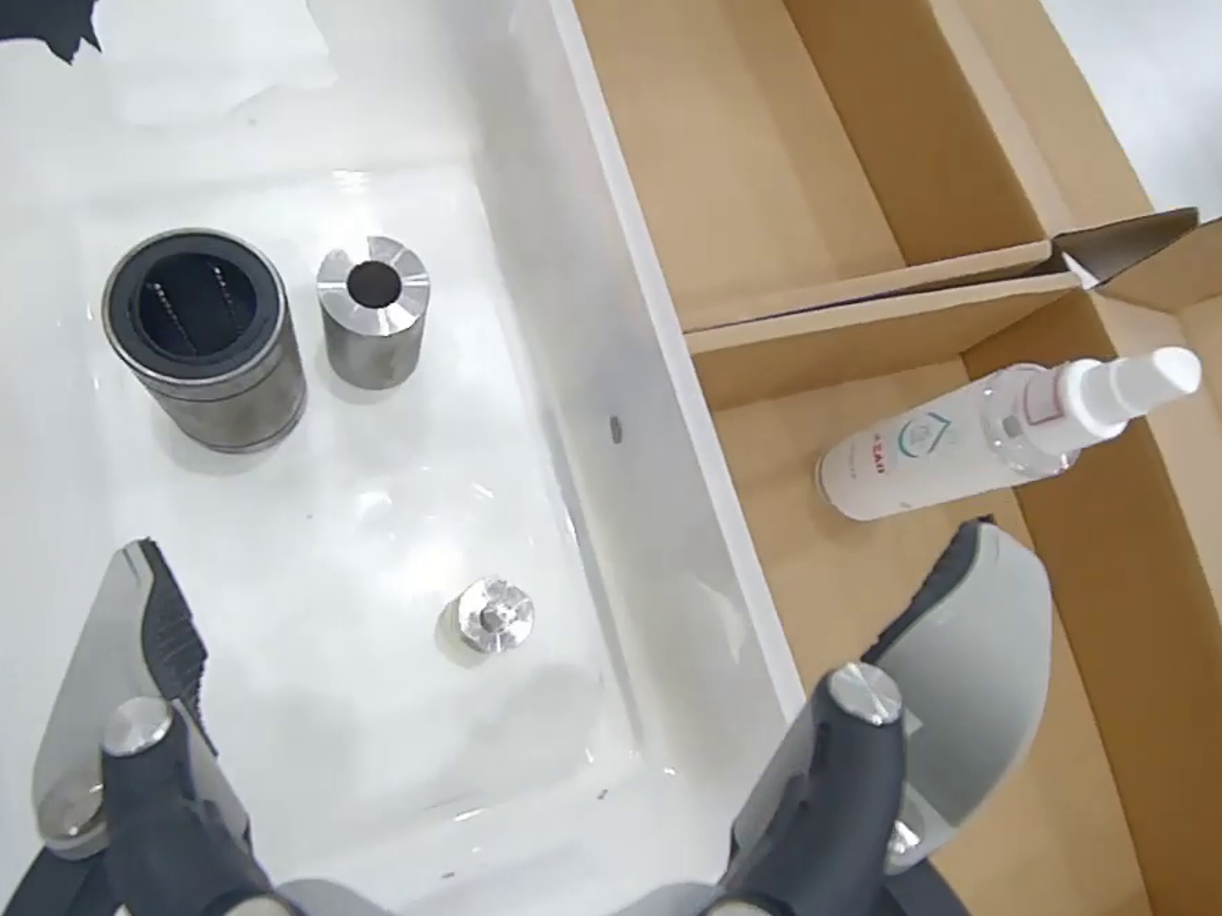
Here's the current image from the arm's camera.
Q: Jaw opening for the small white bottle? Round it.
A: 4 cm
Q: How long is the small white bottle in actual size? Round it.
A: 14 cm
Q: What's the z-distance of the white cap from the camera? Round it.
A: 18 cm
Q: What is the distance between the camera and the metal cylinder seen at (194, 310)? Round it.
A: 22 cm
